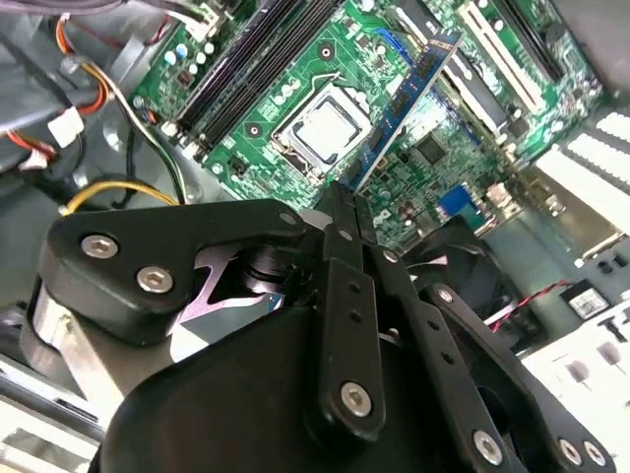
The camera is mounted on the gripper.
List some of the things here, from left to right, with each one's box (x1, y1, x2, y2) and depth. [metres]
red wire: [7, 131, 54, 161]; 0.224 m
red wire: [55, 18, 108, 114]; 0.236 m
yellow wire: [62, 181, 178, 215]; 0.256 m
red wire: [69, 15, 169, 49]; 0.265 m
green motherboard: [133, 0, 604, 251]; 0.262 m

